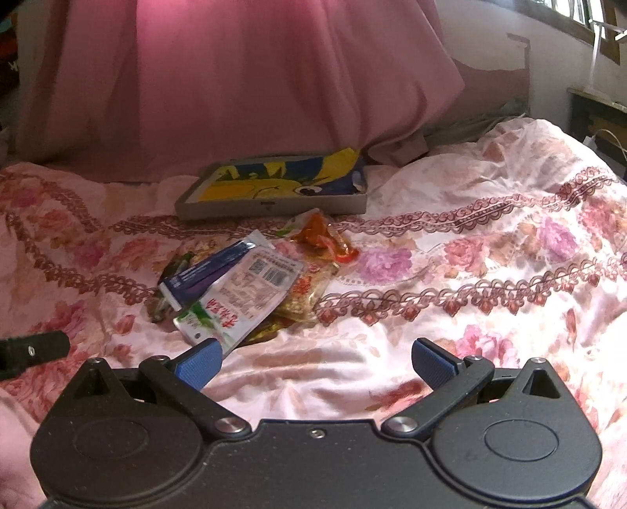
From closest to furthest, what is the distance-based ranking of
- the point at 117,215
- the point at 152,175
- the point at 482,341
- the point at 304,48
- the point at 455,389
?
the point at 455,389
the point at 482,341
the point at 304,48
the point at 117,215
the point at 152,175

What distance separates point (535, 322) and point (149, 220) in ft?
2.244

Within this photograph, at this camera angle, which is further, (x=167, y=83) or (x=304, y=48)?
(x=167, y=83)

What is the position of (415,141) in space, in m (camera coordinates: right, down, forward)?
(0.254, -0.331, 0.668)

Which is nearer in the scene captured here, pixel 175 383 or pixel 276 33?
pixel 175 383

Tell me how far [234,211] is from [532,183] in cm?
59.7

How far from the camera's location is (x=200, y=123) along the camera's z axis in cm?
71.9

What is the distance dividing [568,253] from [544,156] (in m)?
0.273

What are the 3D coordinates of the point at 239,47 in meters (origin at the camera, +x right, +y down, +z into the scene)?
(-0.209, -0.605, 0.601)

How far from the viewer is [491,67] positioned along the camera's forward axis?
0.608m

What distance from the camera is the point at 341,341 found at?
0.304 m

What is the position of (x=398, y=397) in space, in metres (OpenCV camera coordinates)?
(0.075, 0.117, 0.244)

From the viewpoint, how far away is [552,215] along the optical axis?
367 millimetres

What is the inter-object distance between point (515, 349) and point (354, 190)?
1.346 ft

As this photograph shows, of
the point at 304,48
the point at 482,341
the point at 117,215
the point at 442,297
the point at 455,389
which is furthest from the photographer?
the point at 117,215

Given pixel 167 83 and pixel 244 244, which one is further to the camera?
pixel 167 83

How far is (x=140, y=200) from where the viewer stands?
62.2 centimetres

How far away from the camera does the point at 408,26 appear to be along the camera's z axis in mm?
468

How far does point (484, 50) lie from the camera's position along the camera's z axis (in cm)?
57.9

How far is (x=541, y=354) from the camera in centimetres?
25.5

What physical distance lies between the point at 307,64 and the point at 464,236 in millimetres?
519

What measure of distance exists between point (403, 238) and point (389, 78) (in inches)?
15.71

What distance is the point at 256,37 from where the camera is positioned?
22.83 inches
